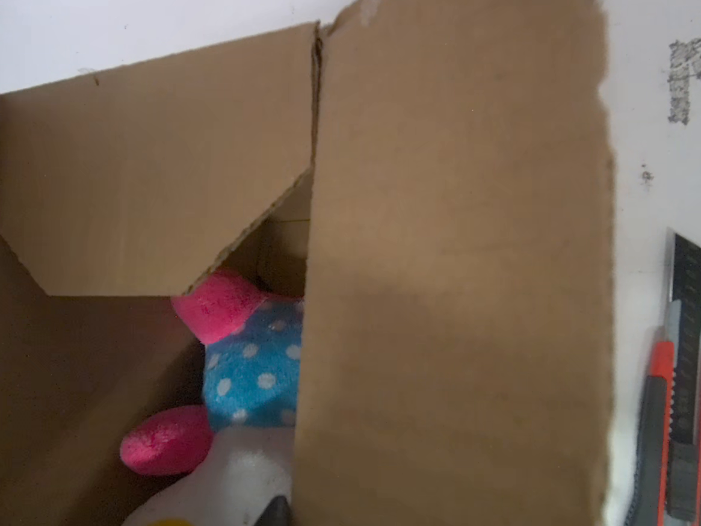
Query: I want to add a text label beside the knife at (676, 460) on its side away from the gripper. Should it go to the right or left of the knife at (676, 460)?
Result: Right.
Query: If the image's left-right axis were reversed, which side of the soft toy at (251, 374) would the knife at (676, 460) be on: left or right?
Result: Left.
